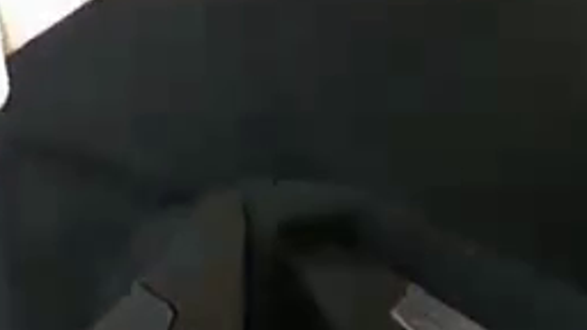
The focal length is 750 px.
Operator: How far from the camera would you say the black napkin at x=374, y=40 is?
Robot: About 0.184 m.
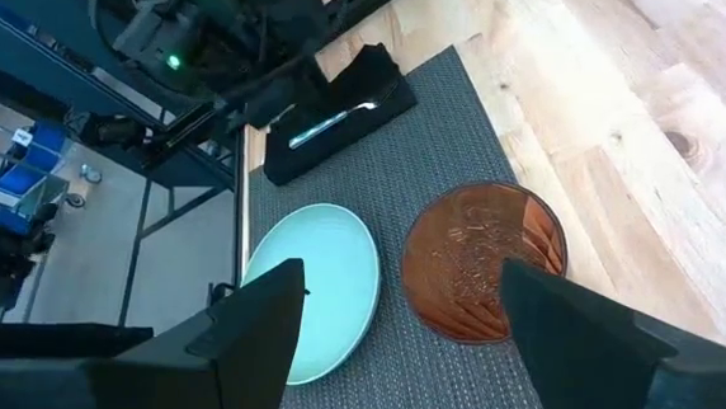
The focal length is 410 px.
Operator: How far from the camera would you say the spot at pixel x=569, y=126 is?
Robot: About 0.388 m.
